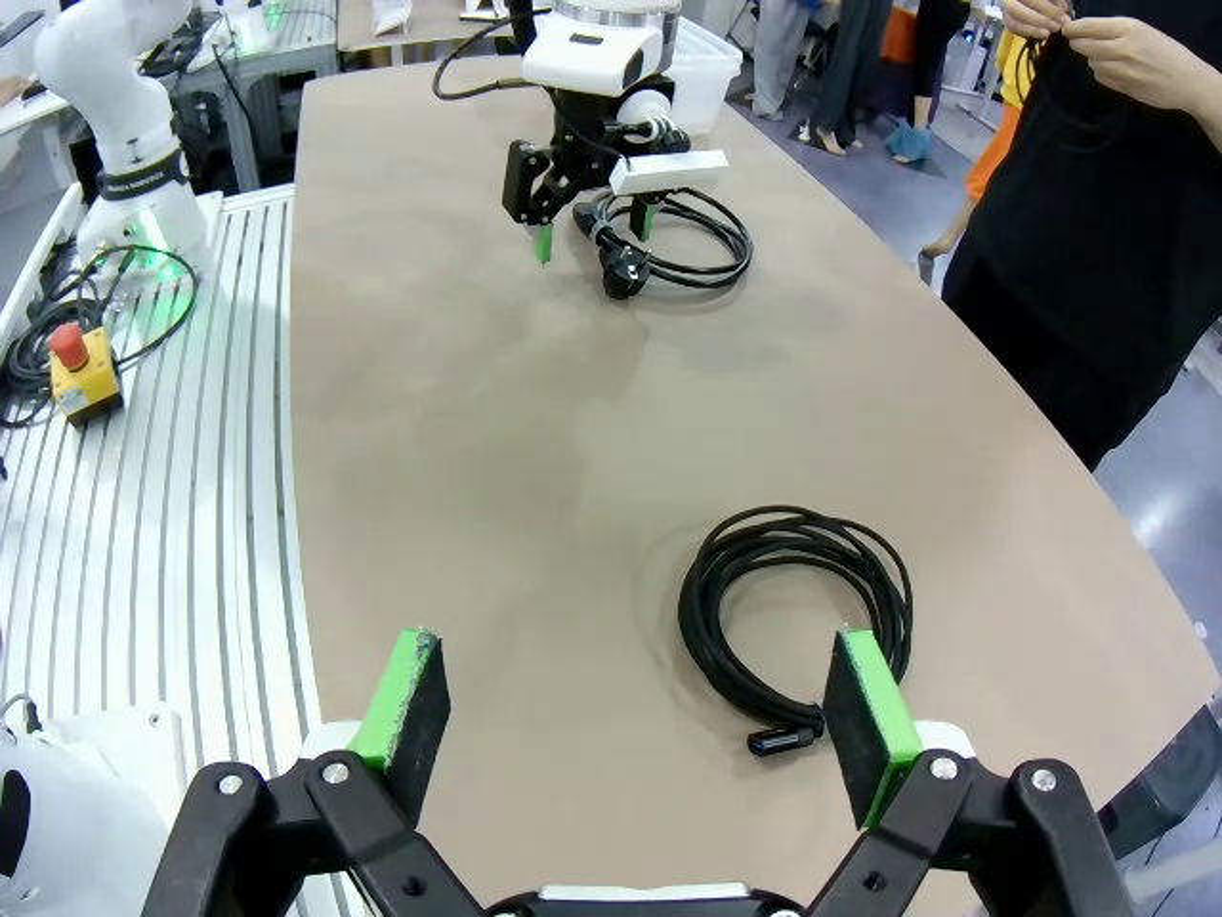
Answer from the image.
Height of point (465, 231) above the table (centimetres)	0.0
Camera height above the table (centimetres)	34.3
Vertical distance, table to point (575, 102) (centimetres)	17.6
